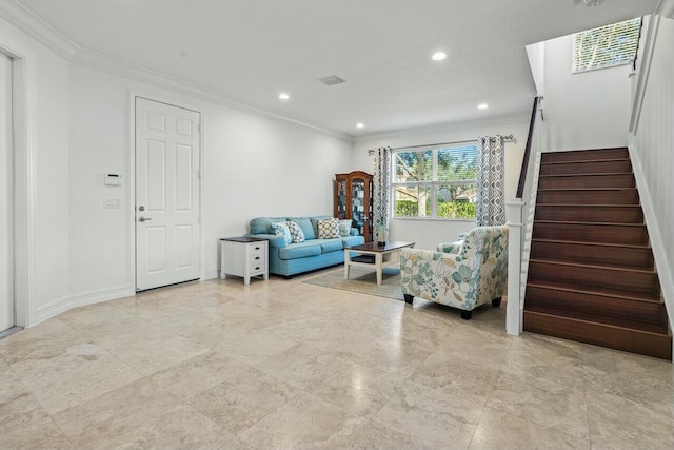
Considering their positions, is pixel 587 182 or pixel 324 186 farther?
pixel 324 186

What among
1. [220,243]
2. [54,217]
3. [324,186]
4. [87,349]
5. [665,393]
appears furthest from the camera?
[324,186]

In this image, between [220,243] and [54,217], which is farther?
[220,243]

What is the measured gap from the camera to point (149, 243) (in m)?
4.19

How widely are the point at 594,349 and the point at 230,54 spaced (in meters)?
4.15

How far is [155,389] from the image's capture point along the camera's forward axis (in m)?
2.01

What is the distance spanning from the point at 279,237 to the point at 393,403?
349cm

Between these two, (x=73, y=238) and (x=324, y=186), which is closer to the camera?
(x=73, y=238)

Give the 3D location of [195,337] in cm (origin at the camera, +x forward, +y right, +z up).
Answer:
(280, -114, -91)

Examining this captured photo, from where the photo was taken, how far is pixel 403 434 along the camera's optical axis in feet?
5.30

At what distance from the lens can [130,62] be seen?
12.5 ft

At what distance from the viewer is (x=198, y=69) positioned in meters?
3.96

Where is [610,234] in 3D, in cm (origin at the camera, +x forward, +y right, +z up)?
(338, 266, -9)

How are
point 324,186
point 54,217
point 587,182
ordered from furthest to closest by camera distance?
point 324,186 → point 587,182 → point 54,217

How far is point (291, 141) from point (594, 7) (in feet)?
15.0

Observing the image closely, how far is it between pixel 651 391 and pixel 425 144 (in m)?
5.54

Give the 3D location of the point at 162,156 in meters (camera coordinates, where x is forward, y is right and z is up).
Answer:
(4.30, -2.15, 0.85)

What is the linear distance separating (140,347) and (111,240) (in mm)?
1759

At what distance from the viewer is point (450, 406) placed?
185cm

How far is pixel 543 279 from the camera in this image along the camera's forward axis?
127 inches

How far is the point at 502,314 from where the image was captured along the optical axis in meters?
3.46

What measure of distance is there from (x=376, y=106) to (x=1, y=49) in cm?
427

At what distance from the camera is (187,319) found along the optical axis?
323cm
